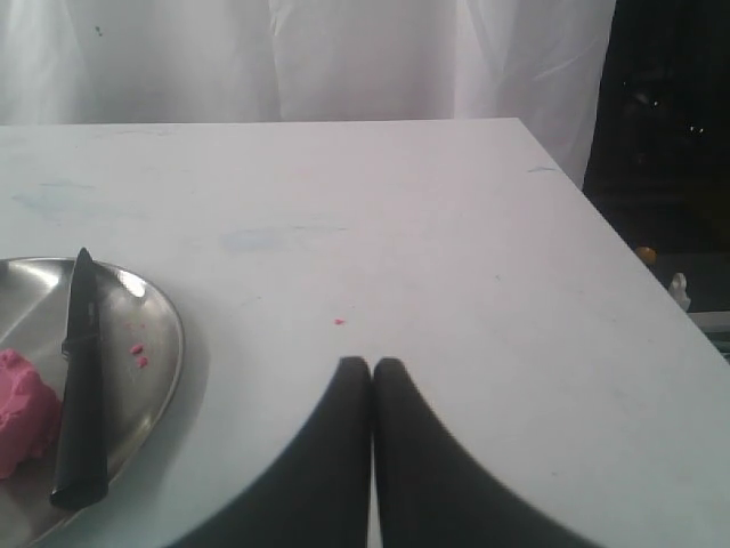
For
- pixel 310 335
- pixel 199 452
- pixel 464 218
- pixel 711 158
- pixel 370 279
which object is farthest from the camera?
pixel 711 158

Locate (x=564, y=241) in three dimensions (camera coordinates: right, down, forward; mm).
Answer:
(181, -6, 510)

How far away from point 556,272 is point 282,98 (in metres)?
0.458

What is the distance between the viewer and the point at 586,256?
0.489 meters

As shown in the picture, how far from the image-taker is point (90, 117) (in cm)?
76.6

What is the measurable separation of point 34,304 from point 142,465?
0.177m

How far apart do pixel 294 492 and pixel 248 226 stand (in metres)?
0.472

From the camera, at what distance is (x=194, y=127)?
2.418ft

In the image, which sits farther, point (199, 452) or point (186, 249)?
point (186, 249)

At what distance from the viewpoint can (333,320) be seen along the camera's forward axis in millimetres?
415

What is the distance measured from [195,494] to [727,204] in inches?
66.58

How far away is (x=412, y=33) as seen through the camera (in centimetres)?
72.1

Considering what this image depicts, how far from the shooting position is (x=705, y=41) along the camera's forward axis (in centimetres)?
145.6

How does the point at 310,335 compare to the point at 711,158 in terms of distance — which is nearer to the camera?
the point at 310,335

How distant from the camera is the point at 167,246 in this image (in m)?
0.495

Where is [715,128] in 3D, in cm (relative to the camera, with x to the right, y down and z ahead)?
(96.0, -32.7, 154.7)

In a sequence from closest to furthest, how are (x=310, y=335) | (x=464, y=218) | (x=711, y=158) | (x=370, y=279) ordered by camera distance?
1. (x=310, y=335)
2. (x=370, y=279)
3. (x=464, y=218)
4. (x=711, y=158)

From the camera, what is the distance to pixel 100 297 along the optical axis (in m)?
0.418

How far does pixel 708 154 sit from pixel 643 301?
1403mm

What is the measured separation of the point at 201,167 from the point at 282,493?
60.5cm

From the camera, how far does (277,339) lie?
396mm

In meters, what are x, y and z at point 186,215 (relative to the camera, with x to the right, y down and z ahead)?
(-0.170, -0.032, 0.542)

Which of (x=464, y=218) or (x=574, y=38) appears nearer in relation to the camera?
(x=464, y=218)
